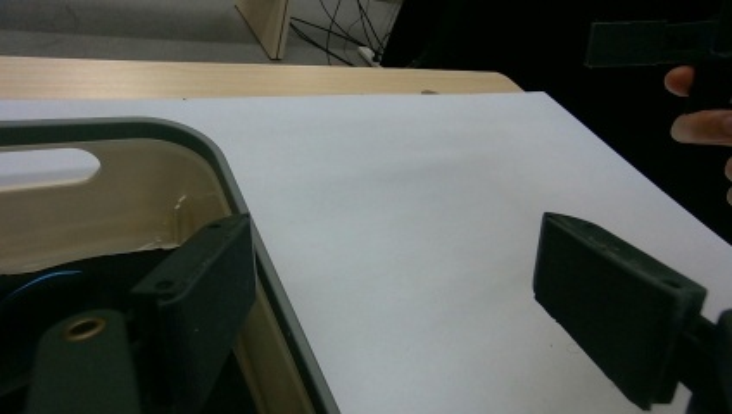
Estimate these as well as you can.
**what is distance of the point at [315, 275] to the camera
Tell me briefly.**
Looks like 27.1 centimeters.

**How far away from the viewer does the point at [263, 123] sit? Tell me briefly.**
Somewhere near 36.8 centimeters.

**How much distance separates the camera from the point at [249, 121]? Tell me briefly.**
Close to 36.2 centimeters.

**What is the Euclidean distance between the point at [251, 352] and the point at [309, 244]? Tell me briefly.**
approx 11.4 centimeters

**Could you tell me how far apart the point at [416, 64] and the point at [263, 123] really are? Answer in a sentence.**
I'd say 135.5 centimeters.

**What distance separates the point at [309, 244] from the camera? Answer in a sentence.**
The camera is 28.9 centimeters from the point at [309, 244].

